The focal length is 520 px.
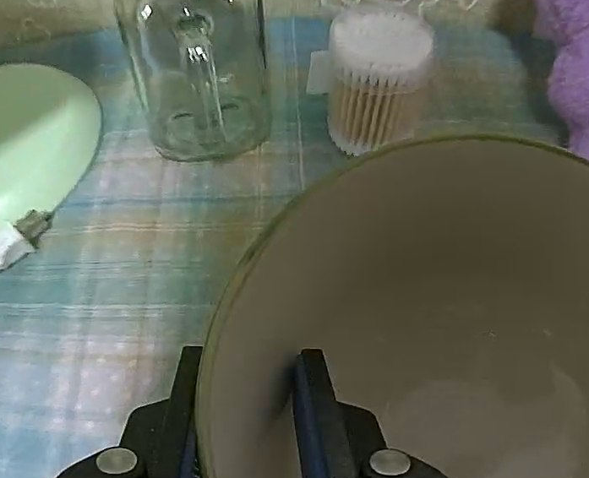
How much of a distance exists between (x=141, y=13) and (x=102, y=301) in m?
0.145

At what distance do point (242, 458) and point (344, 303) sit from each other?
0.171 ft

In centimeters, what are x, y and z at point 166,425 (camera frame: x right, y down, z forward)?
(-2.3, 3.4, 8.9)

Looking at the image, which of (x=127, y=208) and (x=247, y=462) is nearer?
(x=247, y=462)

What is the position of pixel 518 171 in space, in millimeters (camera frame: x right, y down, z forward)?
(58, -17, 124)

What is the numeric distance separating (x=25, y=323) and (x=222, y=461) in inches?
8.00

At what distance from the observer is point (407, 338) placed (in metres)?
0.144

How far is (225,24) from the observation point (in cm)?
22.6

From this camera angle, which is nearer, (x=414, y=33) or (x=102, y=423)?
(x=102, y=423)

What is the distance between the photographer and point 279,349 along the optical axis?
0.377 ft

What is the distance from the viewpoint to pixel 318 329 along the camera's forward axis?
0.421 ft

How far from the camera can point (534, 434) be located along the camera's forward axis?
0.451 ft

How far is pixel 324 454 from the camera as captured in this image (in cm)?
8.3

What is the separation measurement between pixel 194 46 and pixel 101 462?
0.194 m

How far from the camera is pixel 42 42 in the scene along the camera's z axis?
367mm

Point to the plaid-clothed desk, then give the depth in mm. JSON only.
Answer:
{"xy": [74, 314], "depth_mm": 250}

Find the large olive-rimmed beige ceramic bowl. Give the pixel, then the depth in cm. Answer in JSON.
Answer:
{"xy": [455, 314], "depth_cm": 14.5}

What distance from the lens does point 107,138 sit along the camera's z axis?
320 millimetres

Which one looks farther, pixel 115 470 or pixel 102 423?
pixel 102 423
